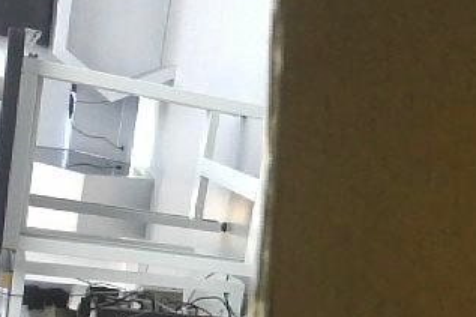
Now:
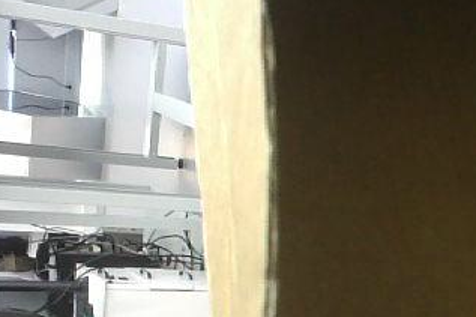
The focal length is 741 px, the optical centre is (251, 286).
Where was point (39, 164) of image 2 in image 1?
[88, 221]
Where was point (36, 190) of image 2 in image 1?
[83, 245]
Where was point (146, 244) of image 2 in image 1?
[185, 303]
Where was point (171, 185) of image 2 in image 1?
[214, 248]
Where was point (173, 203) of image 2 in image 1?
[214, 265]
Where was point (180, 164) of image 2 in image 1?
[224, 227]
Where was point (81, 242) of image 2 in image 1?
[122, 298]
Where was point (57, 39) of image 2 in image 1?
[114, 103]
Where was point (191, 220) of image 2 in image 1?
[231, 282]
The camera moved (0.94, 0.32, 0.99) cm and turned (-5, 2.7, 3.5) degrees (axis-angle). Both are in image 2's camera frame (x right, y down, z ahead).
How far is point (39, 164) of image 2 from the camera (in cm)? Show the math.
In image 1: (88, 221)
Lens distortion: small
Without the rotation = (88, 221) rotated by (5, -2.7, -3.5) degrees = (43, 165)
Parallax in x = 43 − 39 = 4 px, too small to triangulate
Depth by eye ≈ 352.8 cm
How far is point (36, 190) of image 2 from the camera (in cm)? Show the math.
In image 1: (83, 245)
Lens distortion: small
Without the rotation = (83, 245) rotated by (5, -2.7, -3.5) degrees = (40, 190)
Parallax in x = 40 − 36 = 4 px, too small to triangulate
Depth by eye ≈ 269.0 cm
